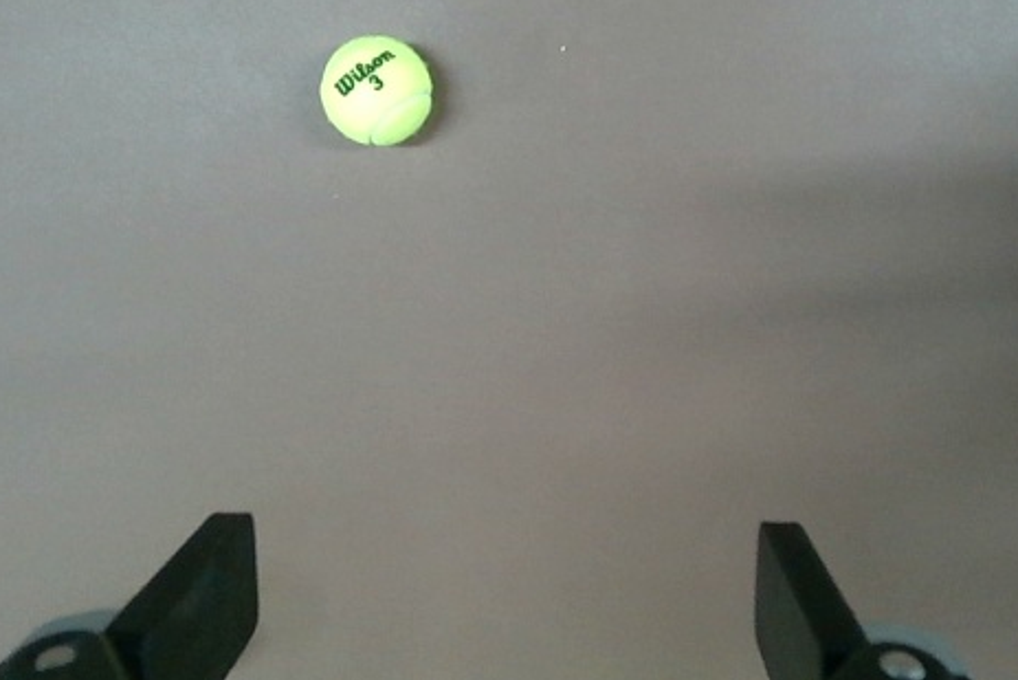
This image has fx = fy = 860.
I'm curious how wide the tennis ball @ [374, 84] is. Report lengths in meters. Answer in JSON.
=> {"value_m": 0.068}
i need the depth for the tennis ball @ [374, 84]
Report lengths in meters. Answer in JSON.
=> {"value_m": 0.516}
